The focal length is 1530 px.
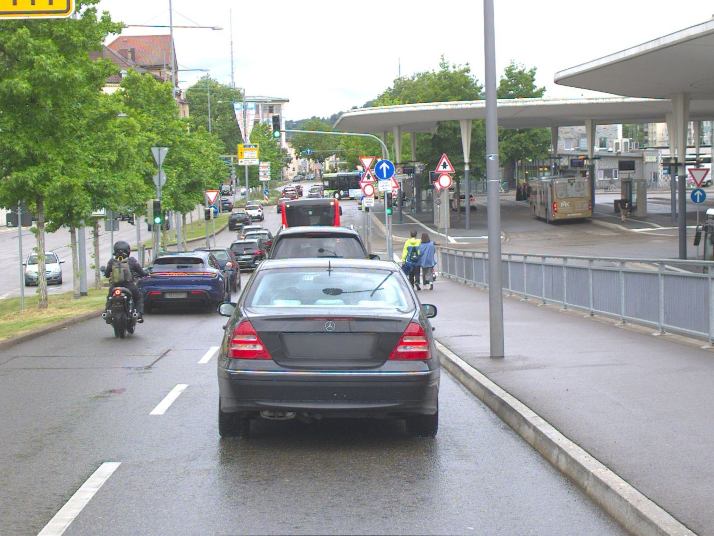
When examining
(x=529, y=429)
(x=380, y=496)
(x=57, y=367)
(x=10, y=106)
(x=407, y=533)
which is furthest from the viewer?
(x=10, y=106)

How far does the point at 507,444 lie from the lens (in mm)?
11653

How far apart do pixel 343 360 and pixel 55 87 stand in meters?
22.6

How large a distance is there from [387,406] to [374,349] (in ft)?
1.34

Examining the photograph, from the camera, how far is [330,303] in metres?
11.4

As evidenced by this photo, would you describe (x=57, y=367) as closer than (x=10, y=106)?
Yes

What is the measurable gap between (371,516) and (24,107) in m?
25.5

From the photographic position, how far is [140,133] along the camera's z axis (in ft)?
167

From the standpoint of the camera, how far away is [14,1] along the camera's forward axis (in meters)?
22.5

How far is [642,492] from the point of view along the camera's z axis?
8.49 m

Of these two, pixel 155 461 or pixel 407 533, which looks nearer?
pixel 407 533

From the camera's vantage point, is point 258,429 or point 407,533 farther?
point 258,429

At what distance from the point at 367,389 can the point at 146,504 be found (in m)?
2.29

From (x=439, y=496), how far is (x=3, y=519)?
255 cm

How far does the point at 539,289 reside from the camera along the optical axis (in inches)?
1286

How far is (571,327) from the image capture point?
75.4ft

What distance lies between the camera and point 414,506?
8923mm

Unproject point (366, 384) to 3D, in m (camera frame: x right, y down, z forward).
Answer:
(0.06, 0.81, 10.74)

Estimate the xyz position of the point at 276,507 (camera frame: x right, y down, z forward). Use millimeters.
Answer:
(-464, 1371, 8830)

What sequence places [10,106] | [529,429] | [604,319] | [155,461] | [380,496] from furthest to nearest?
[10,106] > [604,319] > [529,429] > [155,461] > [380,496]

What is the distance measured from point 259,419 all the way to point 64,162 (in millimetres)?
22566

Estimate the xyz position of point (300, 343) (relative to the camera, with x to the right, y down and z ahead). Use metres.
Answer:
(-0.40, 0.53, 10.77)

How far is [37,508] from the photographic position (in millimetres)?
8801
